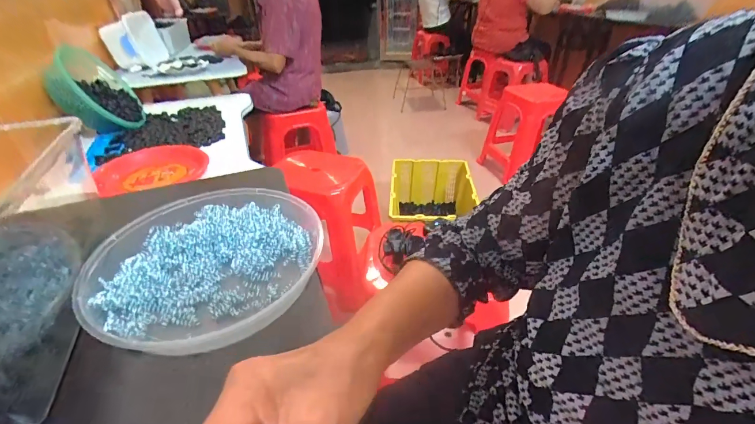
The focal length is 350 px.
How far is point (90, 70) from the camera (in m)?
0.939
